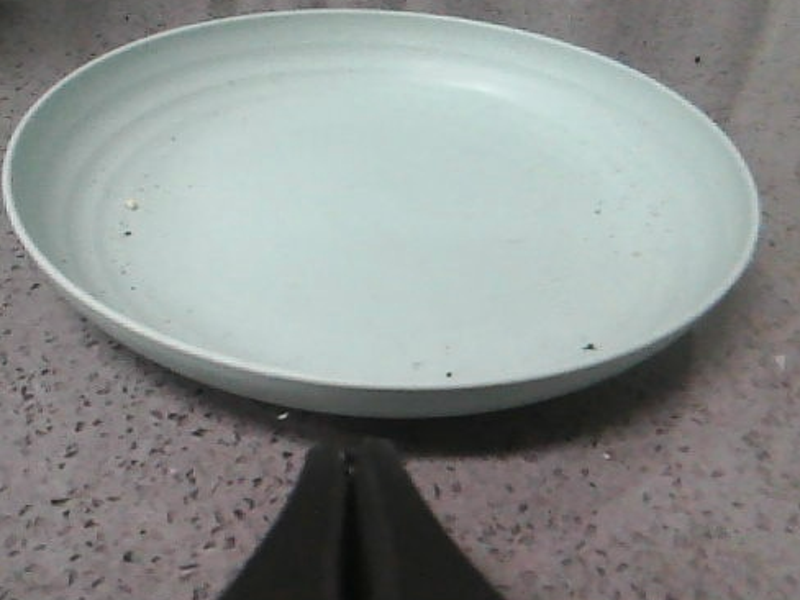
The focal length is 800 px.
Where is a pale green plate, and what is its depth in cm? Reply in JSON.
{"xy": [377, 204], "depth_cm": 24.3}
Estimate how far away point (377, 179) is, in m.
0.255
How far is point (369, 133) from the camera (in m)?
0.277
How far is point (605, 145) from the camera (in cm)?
26.4
